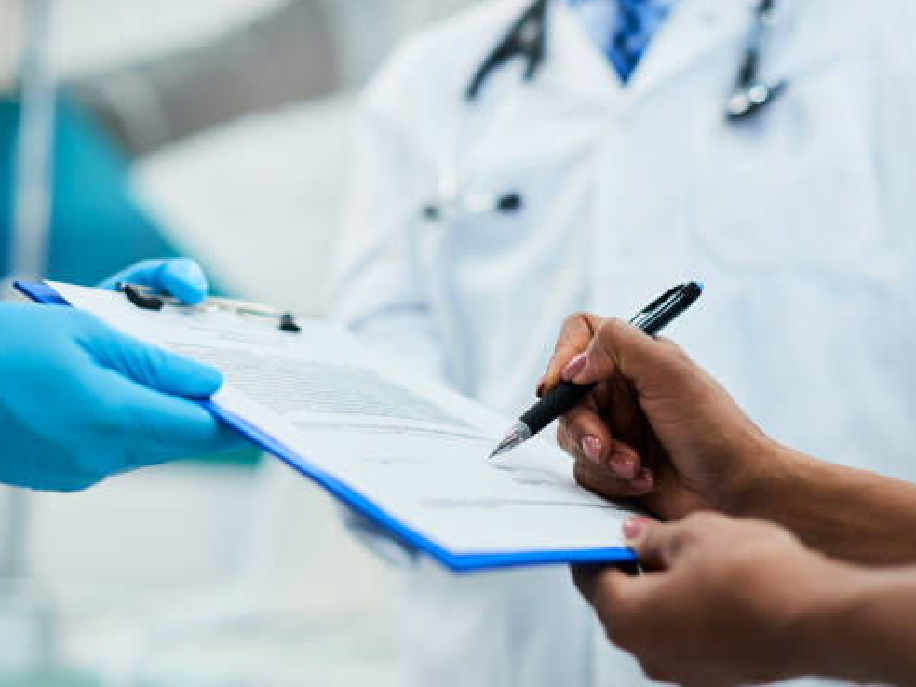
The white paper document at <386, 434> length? 0.311 meters
